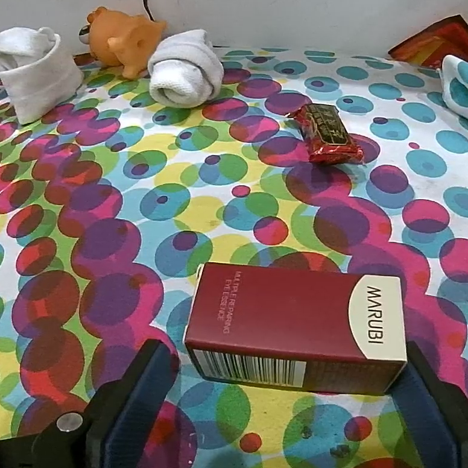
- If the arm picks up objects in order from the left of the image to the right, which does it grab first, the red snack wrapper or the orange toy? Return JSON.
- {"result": "the orange toy"}
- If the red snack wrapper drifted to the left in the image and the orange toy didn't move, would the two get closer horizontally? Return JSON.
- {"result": "yes"}
